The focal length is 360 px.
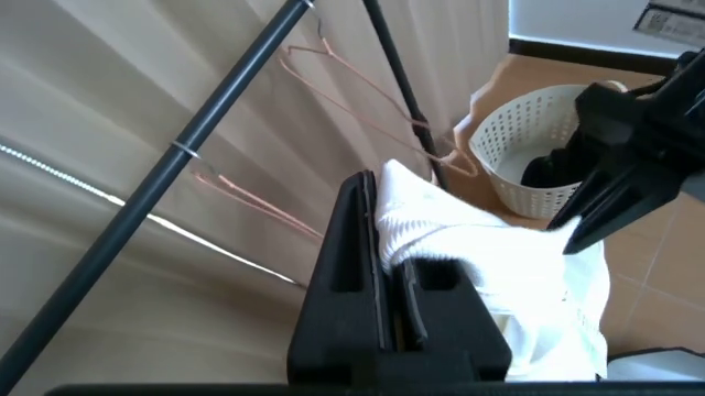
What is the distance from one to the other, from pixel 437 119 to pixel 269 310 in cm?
89.7

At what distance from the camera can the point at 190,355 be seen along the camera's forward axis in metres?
0.81

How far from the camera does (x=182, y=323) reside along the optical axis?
0.75 metres

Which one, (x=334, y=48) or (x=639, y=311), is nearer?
(x=334, y=48)

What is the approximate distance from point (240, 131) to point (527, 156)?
3.658 feet

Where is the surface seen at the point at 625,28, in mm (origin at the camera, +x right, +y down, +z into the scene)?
(962, -590, 1229)

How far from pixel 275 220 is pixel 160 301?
292 millimetres

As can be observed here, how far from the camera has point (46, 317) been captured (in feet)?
1.06

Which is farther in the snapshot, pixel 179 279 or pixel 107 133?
pixel 179 279

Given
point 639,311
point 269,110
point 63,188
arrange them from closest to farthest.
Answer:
point 63,188 < point 269,110 < point 639,311

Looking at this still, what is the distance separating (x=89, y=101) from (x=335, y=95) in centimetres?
48.6

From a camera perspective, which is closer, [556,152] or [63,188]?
[63,188]

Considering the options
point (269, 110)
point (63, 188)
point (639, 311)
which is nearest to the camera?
point (63, 188)

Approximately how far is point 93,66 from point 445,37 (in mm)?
987

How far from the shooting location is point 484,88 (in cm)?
155.0

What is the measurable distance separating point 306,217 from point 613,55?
1.32m

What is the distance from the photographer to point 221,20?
0.54 m

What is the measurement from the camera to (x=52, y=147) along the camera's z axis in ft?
1.47

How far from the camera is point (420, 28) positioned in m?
1.00

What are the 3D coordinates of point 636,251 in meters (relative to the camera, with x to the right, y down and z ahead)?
(0.915, 0.173, 1.123)

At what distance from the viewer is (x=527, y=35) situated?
4.845 feet

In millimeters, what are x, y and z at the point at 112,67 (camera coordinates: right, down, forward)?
(-308, -170, 463)

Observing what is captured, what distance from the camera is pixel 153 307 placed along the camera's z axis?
2.236 ft
